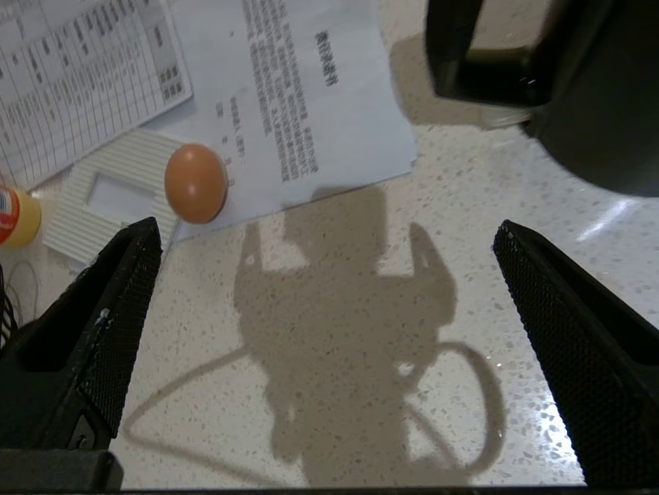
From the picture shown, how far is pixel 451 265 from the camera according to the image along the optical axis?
0.293 m

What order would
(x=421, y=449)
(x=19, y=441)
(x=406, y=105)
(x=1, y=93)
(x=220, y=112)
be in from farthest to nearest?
(x=1, y=93)
(x=220, y=112)
(x=406, y=105)
(x=421, y=449)
(x=19, y=441)

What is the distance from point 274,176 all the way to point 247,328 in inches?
4.55

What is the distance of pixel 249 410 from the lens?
0.313m

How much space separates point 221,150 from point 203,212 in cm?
6.1

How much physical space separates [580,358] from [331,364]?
0.226 metres

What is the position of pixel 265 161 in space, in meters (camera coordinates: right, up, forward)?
(-0.050, 0.066, 0.342)

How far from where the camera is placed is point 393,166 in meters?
0.313

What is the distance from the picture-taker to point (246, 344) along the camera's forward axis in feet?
1.056

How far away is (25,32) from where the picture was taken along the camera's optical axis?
1.365 feet

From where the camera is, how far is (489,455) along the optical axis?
0.884ft

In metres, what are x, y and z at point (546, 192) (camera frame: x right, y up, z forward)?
(0.132, 0.034, 0.286)

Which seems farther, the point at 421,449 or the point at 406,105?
the point at 406,105

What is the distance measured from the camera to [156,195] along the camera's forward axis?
0.358m

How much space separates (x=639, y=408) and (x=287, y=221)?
10.66 inches

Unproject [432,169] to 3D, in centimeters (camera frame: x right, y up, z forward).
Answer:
(6.8, 5.2, 30.7)

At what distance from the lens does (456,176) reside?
0.990 ft

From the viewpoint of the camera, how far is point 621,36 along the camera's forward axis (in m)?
0.190

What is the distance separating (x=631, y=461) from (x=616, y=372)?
1.4 centimetres

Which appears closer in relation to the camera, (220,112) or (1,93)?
(220,112)

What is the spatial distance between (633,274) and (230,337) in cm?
25.7

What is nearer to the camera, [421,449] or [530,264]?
[530,264]

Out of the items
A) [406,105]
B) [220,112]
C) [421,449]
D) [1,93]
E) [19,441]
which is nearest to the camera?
[19,441]
